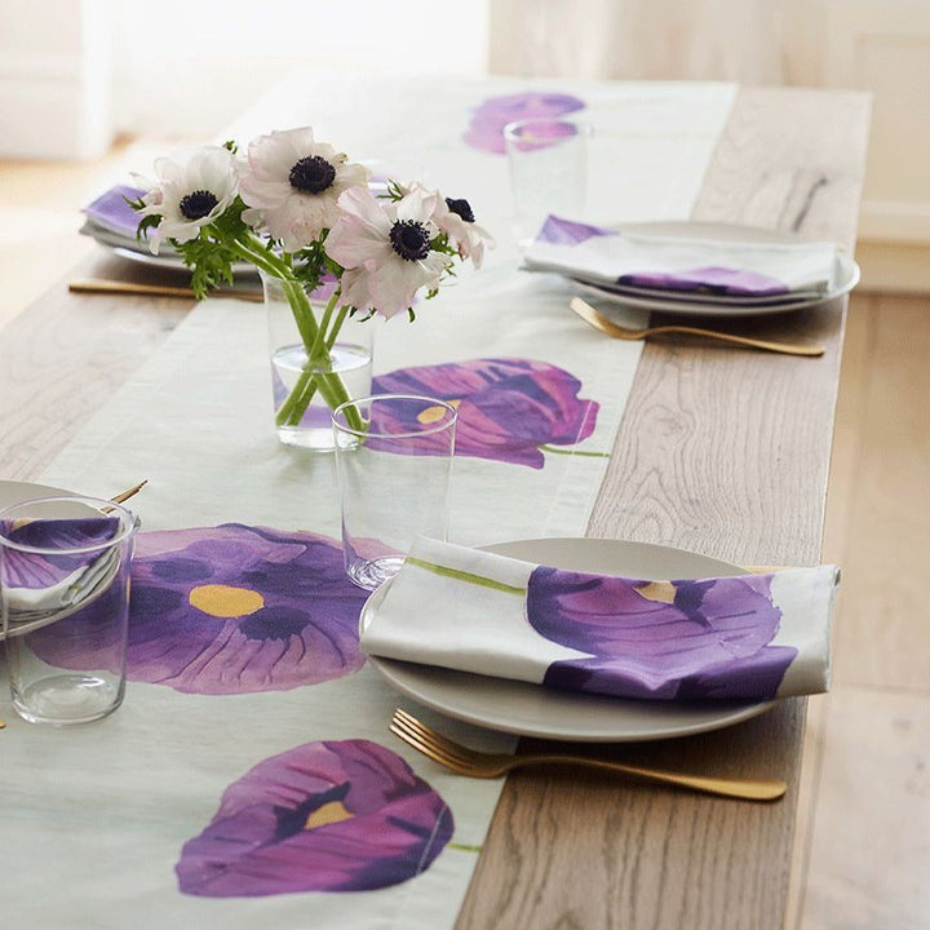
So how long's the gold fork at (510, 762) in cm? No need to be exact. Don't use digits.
twenty-one centimetres

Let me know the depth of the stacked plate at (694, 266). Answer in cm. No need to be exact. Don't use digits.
one hundred eighty-nine centimetres

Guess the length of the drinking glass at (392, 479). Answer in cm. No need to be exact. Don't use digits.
twelve centimetres

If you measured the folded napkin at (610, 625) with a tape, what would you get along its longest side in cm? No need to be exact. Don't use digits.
twenty-five centimetres

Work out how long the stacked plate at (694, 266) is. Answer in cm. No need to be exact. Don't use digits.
twenty-six centimetres

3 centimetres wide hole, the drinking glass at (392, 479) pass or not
no

